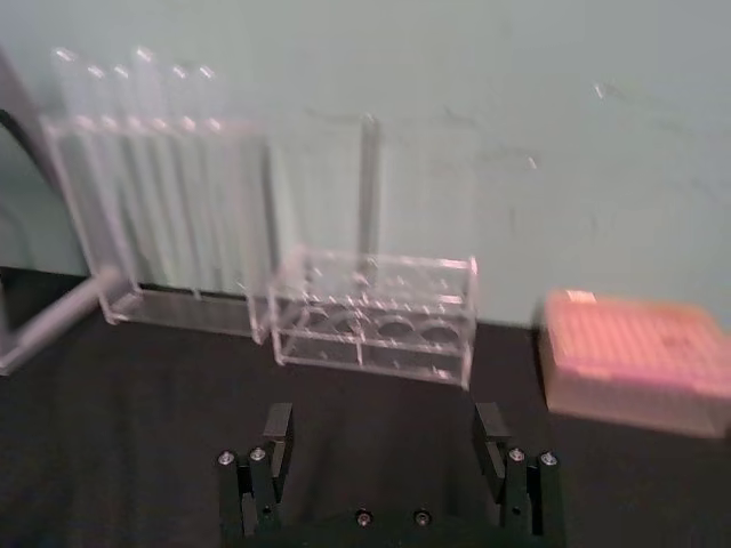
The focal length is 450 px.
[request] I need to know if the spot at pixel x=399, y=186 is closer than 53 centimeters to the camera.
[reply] Yes.
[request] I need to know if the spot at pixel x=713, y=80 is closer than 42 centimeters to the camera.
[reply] Yes.
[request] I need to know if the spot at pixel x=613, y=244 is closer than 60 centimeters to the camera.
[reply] Yes.
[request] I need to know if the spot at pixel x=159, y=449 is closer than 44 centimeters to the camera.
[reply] Yes.
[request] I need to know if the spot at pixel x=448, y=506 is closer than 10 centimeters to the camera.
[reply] No.
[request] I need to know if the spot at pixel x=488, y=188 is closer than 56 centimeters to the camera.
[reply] Yes.
